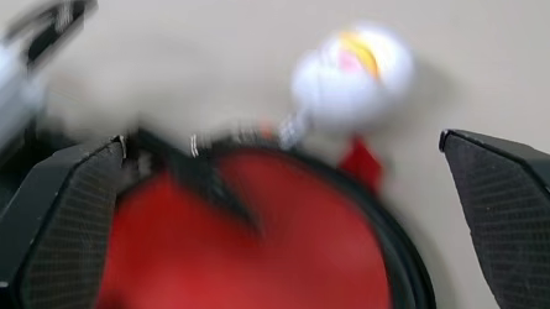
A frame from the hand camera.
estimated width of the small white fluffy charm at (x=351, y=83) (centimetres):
6.4
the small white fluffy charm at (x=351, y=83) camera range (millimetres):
244
